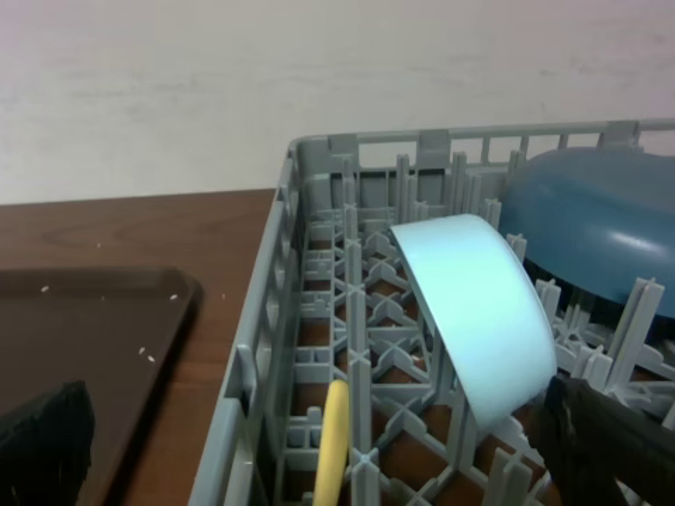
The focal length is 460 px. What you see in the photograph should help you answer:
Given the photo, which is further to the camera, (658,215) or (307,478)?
(658,215)

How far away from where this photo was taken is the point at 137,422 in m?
0.28

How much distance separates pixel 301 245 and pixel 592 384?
0.878ft

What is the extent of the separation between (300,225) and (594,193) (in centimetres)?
23.4

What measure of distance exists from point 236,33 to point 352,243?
1.101 ft

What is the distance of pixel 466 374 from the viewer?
197 mm

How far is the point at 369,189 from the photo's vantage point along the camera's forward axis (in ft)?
1.59

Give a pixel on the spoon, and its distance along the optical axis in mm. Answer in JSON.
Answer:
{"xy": [333, 436], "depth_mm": 245}

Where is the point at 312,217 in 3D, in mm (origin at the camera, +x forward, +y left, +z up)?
(489, 27, 38)

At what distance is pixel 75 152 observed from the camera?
56.1cm

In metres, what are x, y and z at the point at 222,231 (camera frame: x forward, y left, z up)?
(0.502, 0.128, 0.024)

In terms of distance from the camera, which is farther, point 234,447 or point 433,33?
point 433,33

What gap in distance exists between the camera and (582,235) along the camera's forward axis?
0.30 m

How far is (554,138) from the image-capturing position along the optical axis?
1.614 feet

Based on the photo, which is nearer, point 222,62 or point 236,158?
point 222,62

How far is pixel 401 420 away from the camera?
0.27 m

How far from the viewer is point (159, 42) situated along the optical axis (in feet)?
1.65

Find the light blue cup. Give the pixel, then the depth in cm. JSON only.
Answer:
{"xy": [480, 316], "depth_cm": 20.1}

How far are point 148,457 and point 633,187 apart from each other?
359 mm
